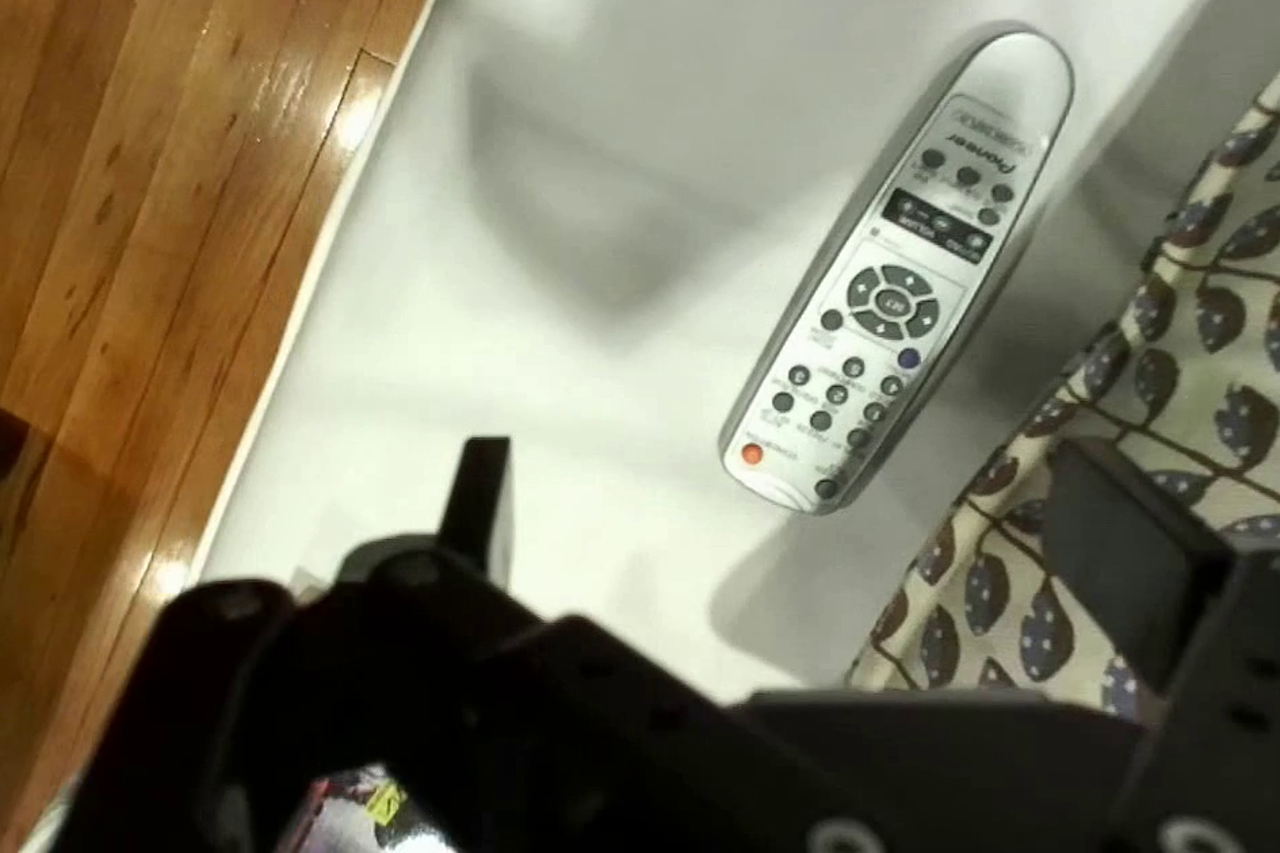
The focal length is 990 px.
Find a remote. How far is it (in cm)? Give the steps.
Position in the image: (927, 238)
Edge pixels: (767, 498), (1050, 41)
Apparent size = sqrt((1050 - 767)^2 + (498 - 41)^2) = 538 px
True size: about 16.5 cm
Distance = focal length * true size / apparent size = 990 * 16.5 / 538 = 30.4 cm
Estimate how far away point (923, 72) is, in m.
0.310
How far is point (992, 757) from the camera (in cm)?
8.9
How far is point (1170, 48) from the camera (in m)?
0.299
